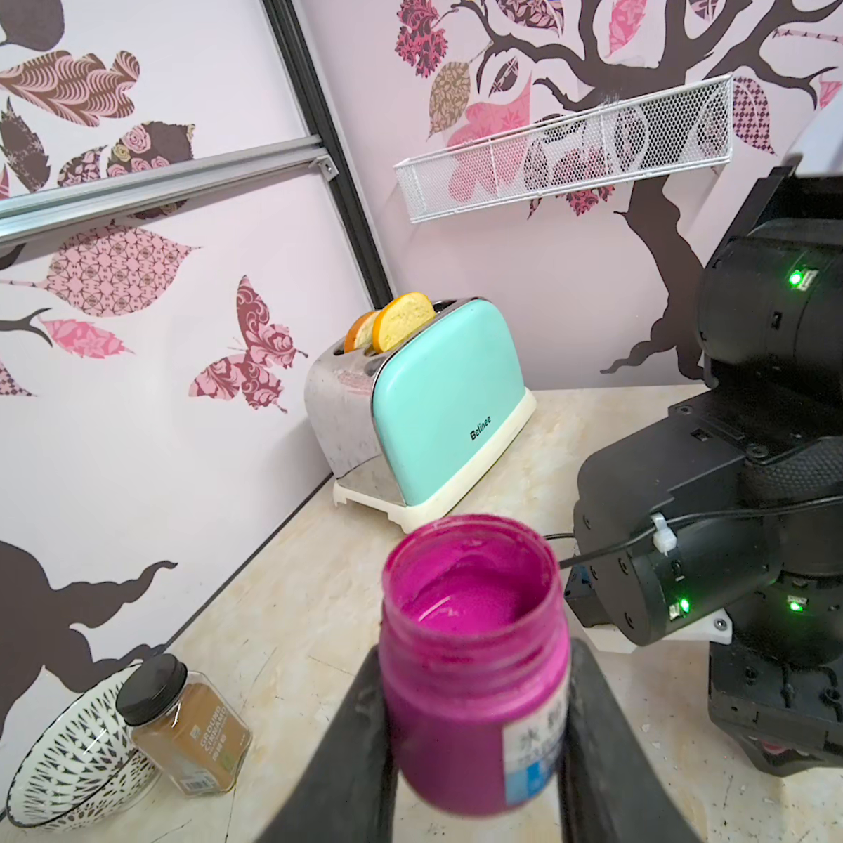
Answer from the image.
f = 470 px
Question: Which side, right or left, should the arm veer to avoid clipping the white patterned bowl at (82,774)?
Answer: right

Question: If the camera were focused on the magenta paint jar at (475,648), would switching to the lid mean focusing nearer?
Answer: no

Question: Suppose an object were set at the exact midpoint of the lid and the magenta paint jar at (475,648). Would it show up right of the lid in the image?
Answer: yes

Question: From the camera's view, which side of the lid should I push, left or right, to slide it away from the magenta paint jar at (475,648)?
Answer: right

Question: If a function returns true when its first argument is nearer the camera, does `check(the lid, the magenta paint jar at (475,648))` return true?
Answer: no

